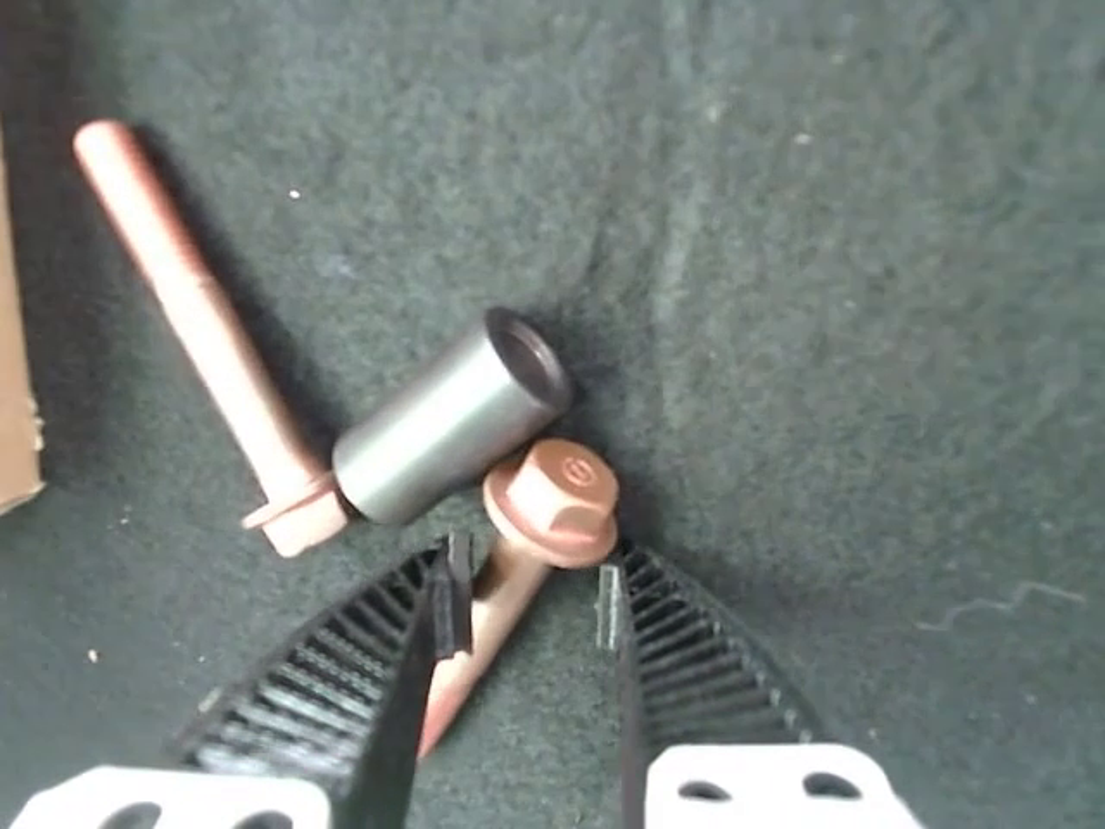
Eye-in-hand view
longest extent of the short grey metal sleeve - 4 cm
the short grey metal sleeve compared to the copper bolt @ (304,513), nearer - the short grey metal sleeve
